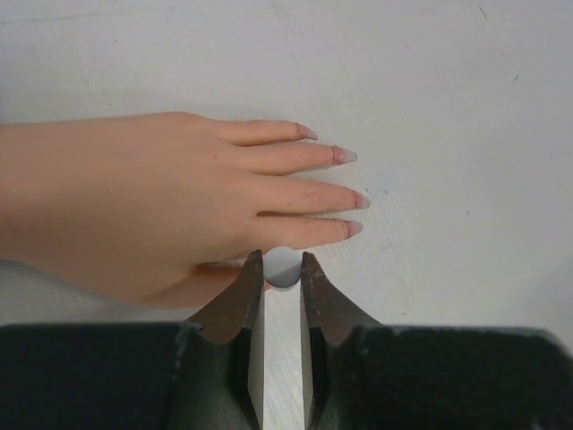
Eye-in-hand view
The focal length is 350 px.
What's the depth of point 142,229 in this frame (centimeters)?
13.4 cm
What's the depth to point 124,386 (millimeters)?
31 mm
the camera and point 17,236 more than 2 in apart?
yep
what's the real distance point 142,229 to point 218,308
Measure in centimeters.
6.2 cm
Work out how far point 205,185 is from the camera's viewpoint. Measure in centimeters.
14.6 cm
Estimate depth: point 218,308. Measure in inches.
3.5 in
